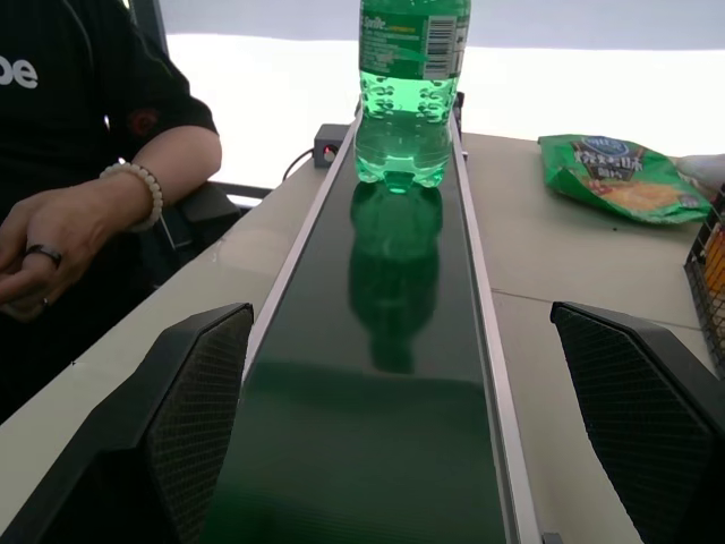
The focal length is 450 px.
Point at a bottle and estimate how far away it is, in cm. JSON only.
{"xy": [411, 39], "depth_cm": 24.2}
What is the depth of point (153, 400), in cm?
6.2
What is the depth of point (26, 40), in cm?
50.8
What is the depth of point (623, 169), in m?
0.456
